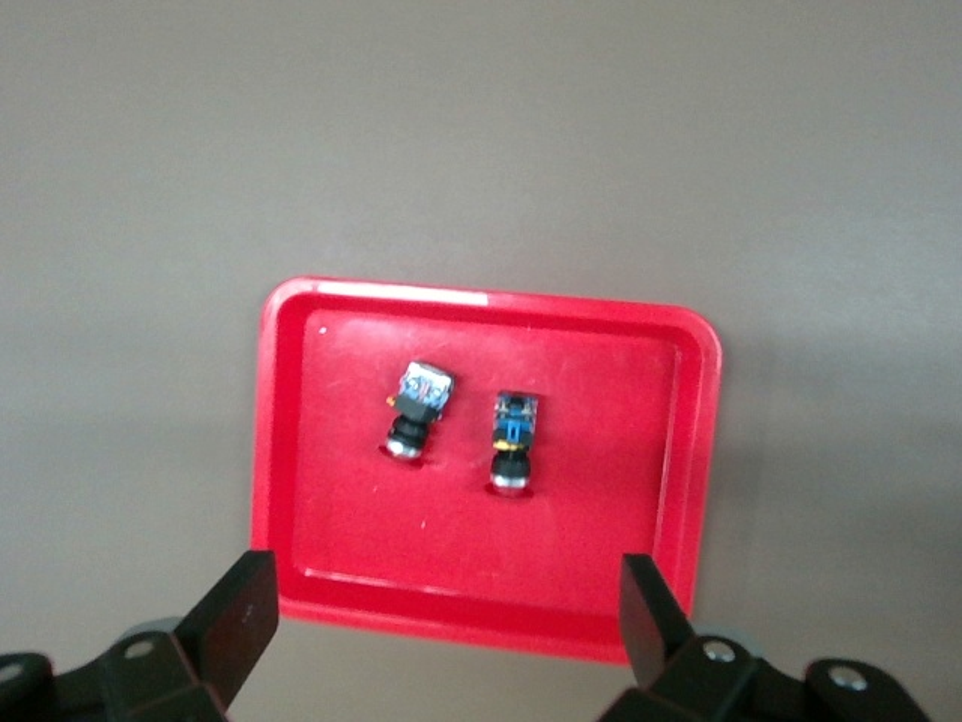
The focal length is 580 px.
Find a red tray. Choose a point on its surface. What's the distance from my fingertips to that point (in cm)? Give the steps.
Where the fingertips would meet: at (449, 587), depth ≈ 16.4 cm
Red tray: at (388, 545), depth ≈ 46.4 cm
Ahead = object depth - fingertip depth = 46.4 - 16.4 = 30.0 cm
Right of the fingertips ≈ -6.7 cm
Down from the fingertips ≈ 8.0 cm
Distance = sqrt(ahead^2 + right^2 + down^2) = sqrt(30.0^2 + (-6.7)^2 + 8.0^2) = 31.8 cm
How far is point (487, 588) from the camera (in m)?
0.459
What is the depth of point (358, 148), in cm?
44.0
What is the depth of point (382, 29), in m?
0.430
